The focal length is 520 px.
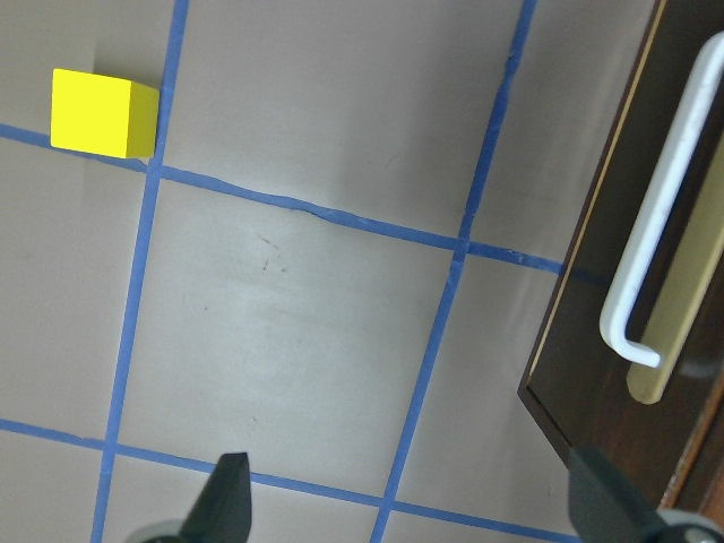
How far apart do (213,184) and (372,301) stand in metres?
0.15

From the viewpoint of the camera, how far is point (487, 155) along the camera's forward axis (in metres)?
0.40

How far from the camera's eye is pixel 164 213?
0.40 metres

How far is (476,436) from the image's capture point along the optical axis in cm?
45.7

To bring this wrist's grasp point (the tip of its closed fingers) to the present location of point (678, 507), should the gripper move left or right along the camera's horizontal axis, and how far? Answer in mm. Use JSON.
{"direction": "right", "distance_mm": 136}

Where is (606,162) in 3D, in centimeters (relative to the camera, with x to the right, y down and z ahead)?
(18.0, -8.1, 39.2)

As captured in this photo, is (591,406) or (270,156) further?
(270,156)

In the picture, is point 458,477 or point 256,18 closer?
point 256,18

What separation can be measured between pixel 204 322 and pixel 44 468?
0.649ft

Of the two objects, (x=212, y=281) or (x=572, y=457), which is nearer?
(x=572, y=457)

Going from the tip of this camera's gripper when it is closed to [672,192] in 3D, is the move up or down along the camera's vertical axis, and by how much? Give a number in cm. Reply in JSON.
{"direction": "up", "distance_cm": 9.8}

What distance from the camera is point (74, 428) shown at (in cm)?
43.8

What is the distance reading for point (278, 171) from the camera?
398mm

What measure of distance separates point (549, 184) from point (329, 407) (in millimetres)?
254

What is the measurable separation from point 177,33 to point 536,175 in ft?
0.94

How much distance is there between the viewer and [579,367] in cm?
36.0

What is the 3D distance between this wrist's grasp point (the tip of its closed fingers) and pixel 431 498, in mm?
343

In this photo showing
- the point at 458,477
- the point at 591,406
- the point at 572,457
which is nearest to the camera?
the point at 572,457

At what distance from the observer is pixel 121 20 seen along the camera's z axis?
1.212 feet

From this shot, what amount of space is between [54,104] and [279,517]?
0.37m

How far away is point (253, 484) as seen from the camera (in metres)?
0.46

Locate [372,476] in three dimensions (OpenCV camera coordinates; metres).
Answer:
(0.005, 0.181, 0.459)

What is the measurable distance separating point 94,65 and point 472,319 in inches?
13.58

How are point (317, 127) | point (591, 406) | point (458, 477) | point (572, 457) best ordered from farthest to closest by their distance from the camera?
point (458, 477) → point (317, 127) → point (591, 406) → point (572, 457)

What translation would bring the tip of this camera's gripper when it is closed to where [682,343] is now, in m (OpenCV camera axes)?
(0.147, -0.022, 0.102)

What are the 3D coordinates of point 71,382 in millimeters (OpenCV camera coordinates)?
(-243, 93, 430)

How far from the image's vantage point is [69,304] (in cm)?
41.6
